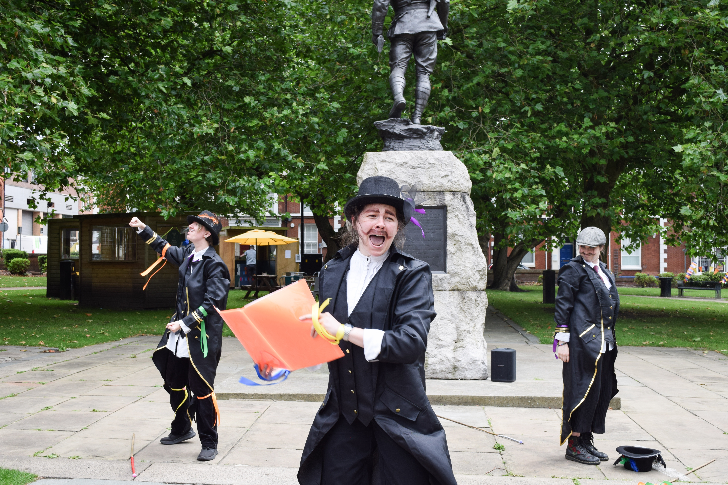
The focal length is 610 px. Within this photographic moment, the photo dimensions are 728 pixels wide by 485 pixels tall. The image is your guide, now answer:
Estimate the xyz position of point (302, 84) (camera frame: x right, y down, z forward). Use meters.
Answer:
(-1.43, -3.68, 14.27)

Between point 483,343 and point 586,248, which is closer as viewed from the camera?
point 586,248

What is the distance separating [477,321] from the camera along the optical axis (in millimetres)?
7531

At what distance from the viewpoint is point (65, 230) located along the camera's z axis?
62.4 feet

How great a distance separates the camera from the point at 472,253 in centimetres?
764

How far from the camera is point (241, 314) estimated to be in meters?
2.36

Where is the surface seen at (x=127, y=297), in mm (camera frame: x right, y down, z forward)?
(-6698, 1564, 17344)

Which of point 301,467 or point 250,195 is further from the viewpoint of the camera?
point 250,195

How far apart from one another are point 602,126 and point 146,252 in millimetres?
12180

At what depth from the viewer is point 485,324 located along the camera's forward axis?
1466 centimetres

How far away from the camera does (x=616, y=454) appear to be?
500 cm

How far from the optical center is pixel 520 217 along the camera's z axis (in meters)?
12.1

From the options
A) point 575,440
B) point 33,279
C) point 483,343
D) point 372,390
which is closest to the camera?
point 372,390

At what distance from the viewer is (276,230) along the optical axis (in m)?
32.3

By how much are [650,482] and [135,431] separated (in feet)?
13.9

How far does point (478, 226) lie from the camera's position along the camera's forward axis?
16.8 meters

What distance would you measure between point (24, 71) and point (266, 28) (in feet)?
20.9

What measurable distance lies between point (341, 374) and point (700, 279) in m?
30.3

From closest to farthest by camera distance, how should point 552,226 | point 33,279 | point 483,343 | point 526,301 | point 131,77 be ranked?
1. point 483,343
2. point 131,77
3. point 552,226
4. point 526,301
5. point 33,279

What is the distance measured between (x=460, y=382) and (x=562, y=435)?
95.5 inches

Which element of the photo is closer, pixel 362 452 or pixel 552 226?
pixel 362 452

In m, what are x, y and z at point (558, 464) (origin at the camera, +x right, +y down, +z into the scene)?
(1.51, 1.73, 4.77)

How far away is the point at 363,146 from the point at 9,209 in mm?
42446
